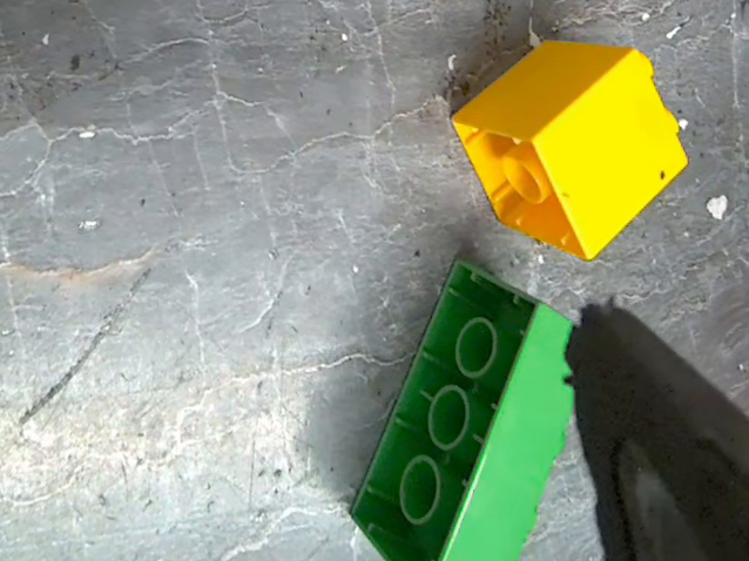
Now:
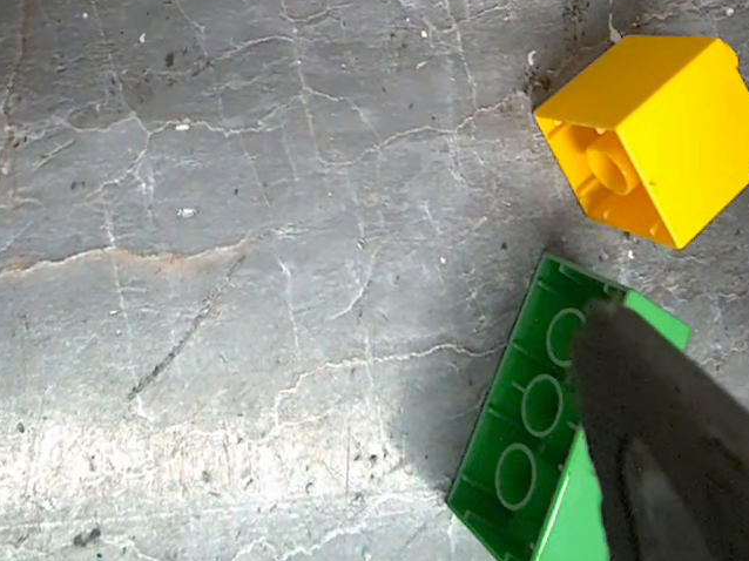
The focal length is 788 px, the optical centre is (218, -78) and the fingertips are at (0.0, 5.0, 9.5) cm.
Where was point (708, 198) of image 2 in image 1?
[621, 208]
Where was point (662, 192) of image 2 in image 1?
[574, 202]
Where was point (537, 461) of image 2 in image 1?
[441, 474]
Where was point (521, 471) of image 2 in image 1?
[426, 484]
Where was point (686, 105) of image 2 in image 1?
[603, 113]
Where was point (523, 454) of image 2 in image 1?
[427, 467]
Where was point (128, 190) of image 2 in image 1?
[26, 202]
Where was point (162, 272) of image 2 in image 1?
[61, 289]
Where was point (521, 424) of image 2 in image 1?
[427, 435]
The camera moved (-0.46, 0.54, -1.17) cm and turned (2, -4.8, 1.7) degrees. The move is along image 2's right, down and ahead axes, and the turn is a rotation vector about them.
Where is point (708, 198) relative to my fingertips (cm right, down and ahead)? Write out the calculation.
In image 1: (621, 208)
Lens distortion: small
Corrected for the turn = (621, 208) rotated by (-2, 4.8, -1.7) degrees = (724, 241)
Disparity in y = 241 - 198 = 43 px
Pixels from centre = 241 - (-78) = 319 px
Depth = (focal length * move down - pixels from centre * move ahead) / disparity = (788 * 0.54 - 319 * (-1.17)) / 43 = (425.52 - (-373.23)) / 43 = 798.75 / 43 = 18.6 cm
Right of the camera ~ 11.6 cm
Down from the camera ~ 6.1 cm
Offset = (right, down, depth) - fingertips = (11.6, 6.1, 18.6) - (0.0, 5.0, 9.5) = (11.6, 1.1, 9.1) cm
Would closing now pinch that exact spot? no
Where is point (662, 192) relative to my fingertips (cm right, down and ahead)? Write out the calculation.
In image 1: (574, 202)
Lens distortion: small
Corrected for the turn = (574, 202) rotated by (-2, 4.8, -1.7) degrees = (672, 234)
Disparity in y = 234 - 192 = 42 px
Pixels from centre = 234 - (-78) = 312 px
Depth = (focal length * move down - pixels from centre * move ahead) / disparity = (788 * 0.54 - 312 * (-1.17)) / 42 = (425.52 - (-365.04)) / 42 = 790.56 / 42 = 18.8 cm
Right of the camera ~ 10.6 cm
Down from the camera ~ 6.1 cm
Offset = (right, down, depth) - fingertips = (10.6, 6.1, 18.8) - (0.0, 5.0, 9.5) = (10.6, 1.1, 9.3) cm
Would closing now pinch that exact spot? no
